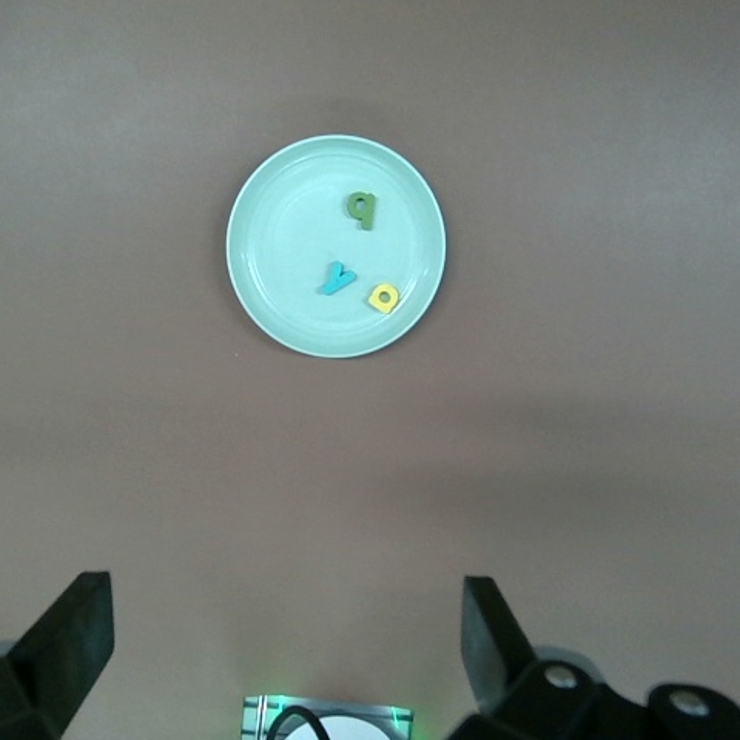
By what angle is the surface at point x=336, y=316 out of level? 5 deg
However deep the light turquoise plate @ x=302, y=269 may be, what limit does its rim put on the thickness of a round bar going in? 18.8 centimetres
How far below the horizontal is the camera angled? 76 deg
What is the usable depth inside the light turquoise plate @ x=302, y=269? 1.6 centimetres
